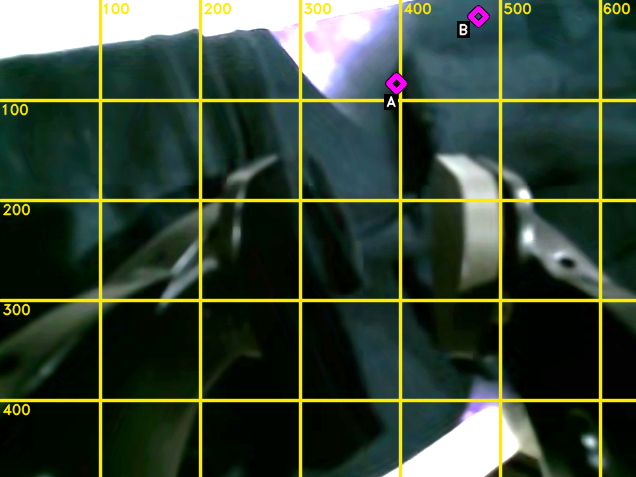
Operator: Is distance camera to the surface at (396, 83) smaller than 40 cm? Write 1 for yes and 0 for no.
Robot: 1
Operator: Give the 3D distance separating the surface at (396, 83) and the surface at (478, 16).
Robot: 6.9 cm
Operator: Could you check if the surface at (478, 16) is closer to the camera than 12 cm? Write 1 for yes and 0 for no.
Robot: 0
